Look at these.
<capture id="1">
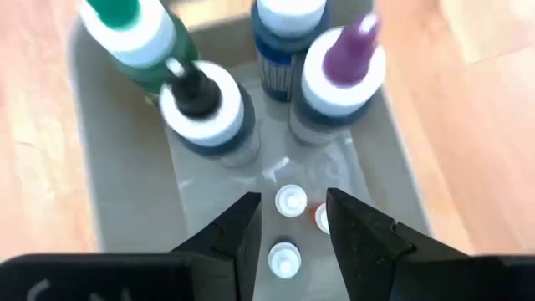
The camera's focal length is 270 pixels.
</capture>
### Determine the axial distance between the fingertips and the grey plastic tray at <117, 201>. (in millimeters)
9

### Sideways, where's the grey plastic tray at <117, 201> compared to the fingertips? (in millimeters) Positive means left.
+78

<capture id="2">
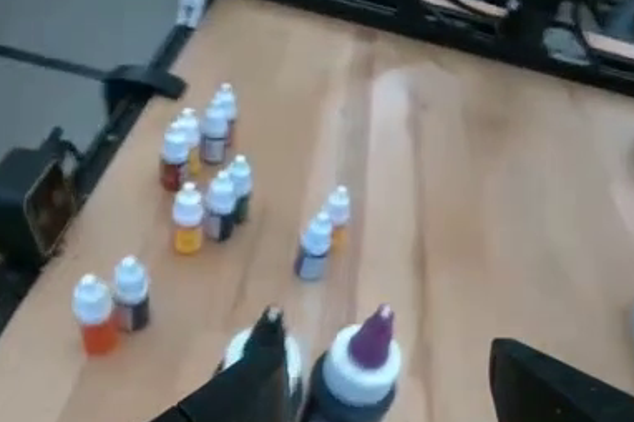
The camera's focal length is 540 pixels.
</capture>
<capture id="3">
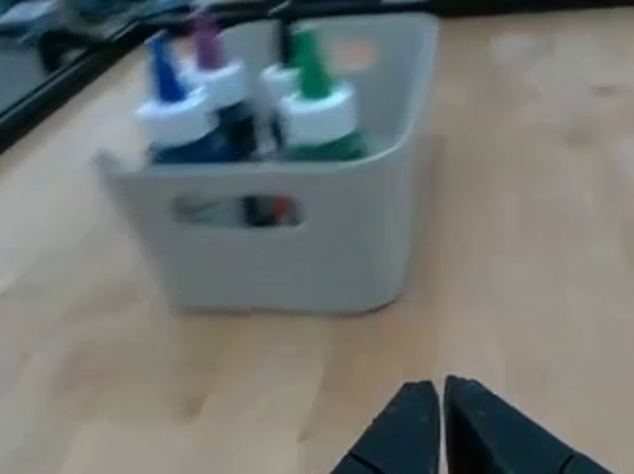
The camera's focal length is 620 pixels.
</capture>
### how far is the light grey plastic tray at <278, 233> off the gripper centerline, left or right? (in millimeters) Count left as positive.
+51

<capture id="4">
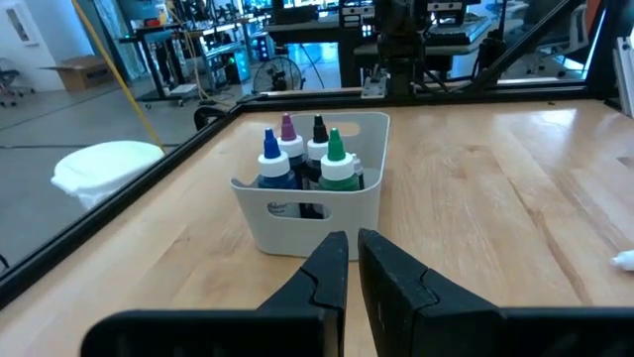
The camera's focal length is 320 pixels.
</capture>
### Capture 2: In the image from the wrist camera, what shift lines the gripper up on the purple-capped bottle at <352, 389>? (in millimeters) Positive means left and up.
(+6, -55)

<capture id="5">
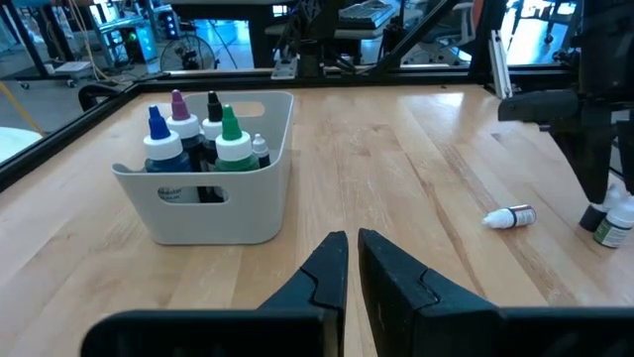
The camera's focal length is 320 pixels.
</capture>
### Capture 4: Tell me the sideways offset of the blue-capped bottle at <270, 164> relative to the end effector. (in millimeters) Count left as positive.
+53

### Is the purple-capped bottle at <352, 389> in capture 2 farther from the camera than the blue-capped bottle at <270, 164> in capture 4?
no

